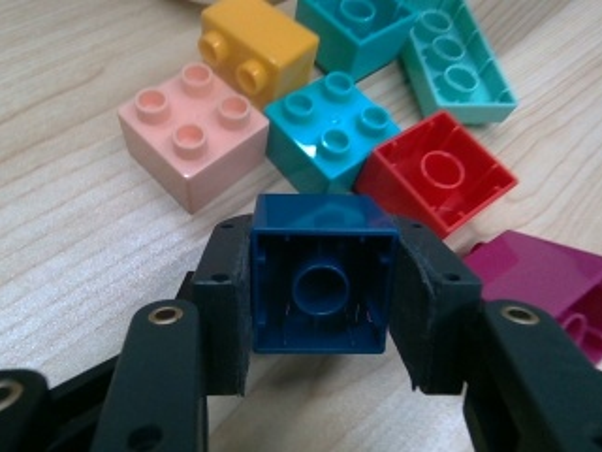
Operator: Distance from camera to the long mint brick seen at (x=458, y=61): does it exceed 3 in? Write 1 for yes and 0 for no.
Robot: 1
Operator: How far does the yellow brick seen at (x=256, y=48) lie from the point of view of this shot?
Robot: 11.6 cm
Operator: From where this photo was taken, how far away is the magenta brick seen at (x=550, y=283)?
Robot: 10.2 cm
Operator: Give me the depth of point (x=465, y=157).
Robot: 12.8 cm
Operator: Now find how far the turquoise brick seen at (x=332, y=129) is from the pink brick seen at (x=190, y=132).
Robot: 4.0 cm
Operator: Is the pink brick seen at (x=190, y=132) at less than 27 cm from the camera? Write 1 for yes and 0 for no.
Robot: 1
